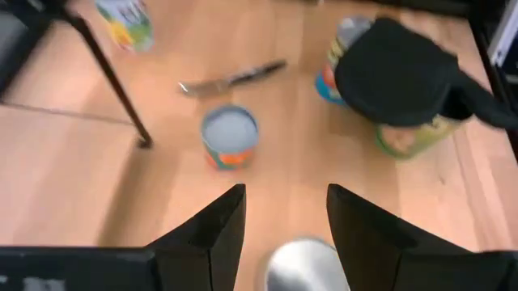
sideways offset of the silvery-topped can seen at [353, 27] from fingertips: 0.10 metres right.
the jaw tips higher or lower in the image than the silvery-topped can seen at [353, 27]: Lower.
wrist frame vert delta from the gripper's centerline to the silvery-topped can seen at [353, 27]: 0.09 metres up.
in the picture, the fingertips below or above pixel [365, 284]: Above.
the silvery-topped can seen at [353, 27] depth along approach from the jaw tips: 0.26 metres.
